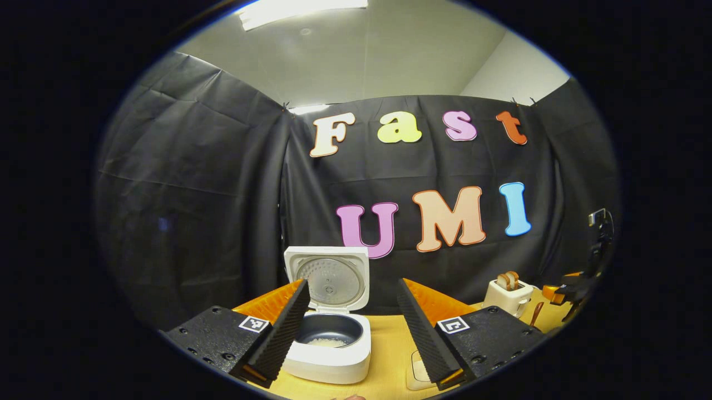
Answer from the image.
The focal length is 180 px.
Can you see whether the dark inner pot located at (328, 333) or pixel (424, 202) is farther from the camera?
pixel (424, 202)
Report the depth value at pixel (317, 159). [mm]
966
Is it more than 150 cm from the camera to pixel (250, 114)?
No.
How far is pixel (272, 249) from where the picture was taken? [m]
0.782
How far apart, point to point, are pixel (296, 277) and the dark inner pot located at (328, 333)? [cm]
24.0
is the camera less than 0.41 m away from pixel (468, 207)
No.
